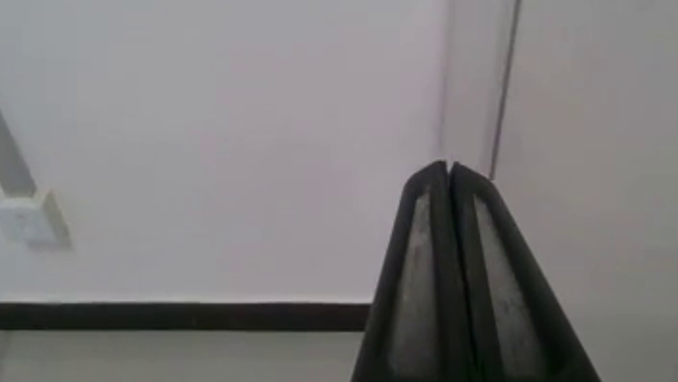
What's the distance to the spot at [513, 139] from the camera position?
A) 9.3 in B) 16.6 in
B) 16.6 in
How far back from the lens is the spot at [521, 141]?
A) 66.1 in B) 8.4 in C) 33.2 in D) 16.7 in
D) 16.7 in
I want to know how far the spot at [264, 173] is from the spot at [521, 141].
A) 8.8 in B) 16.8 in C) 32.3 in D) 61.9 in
B) 16.8 in
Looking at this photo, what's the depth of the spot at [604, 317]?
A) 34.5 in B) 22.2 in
B) 22.2 in
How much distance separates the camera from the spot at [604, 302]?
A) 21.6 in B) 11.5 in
A) 21.6 in
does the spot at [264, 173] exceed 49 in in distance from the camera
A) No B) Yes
A) No
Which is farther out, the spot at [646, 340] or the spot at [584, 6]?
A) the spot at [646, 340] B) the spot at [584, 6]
A) the spot at [646, 340]
